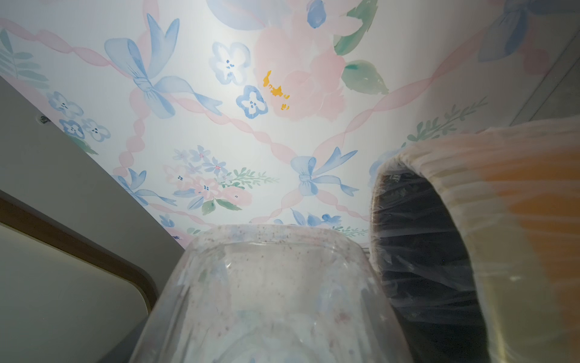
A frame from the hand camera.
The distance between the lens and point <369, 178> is 47 cm.
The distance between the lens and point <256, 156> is 47 cm.
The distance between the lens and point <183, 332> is 6 cm.
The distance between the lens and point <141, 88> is 38 cm.
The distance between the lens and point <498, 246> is 11 cm.
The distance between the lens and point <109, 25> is 31 cm.
